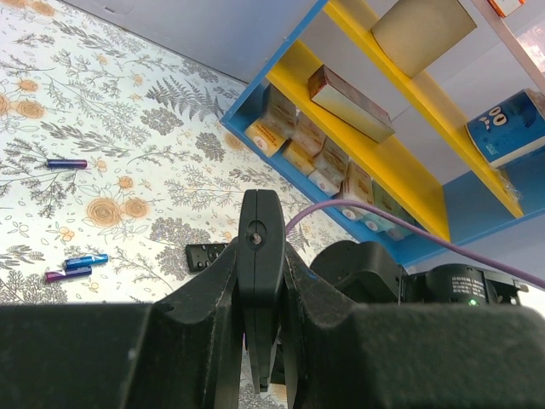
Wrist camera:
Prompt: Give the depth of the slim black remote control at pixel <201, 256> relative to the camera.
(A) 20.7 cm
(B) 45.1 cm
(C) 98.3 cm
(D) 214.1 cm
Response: B

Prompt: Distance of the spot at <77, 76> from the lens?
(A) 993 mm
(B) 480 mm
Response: B

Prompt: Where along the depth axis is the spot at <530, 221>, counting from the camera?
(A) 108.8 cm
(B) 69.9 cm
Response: B

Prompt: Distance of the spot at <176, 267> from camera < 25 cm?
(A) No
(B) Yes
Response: A

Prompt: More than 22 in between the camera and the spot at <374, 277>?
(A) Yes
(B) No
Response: B

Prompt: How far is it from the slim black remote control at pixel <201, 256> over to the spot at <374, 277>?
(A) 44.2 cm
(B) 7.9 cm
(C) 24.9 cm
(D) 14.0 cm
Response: C

